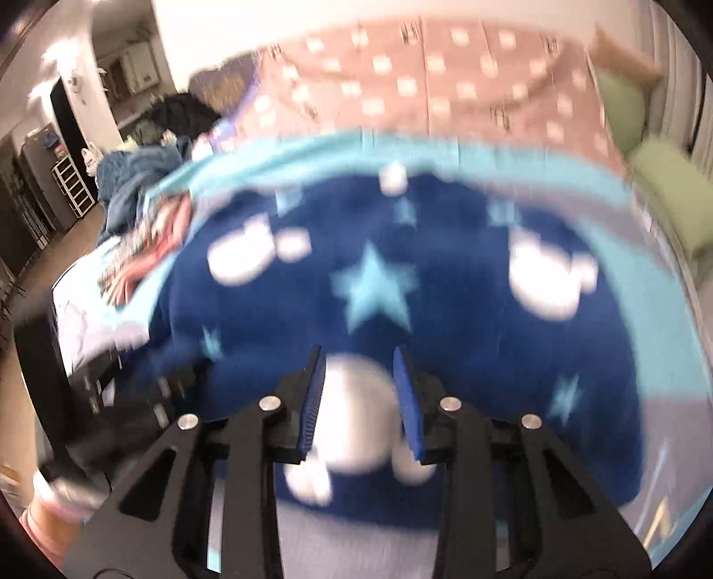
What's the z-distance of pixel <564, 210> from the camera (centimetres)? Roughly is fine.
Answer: ~32cm.
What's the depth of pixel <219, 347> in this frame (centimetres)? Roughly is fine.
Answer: ~19cm.
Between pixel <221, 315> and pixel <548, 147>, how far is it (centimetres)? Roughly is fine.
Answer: ~85cm.
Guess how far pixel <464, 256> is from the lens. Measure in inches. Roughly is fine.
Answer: ~8in.
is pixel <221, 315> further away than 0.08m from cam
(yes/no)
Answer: Yes.
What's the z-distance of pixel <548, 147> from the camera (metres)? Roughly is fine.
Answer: ~0.56m.
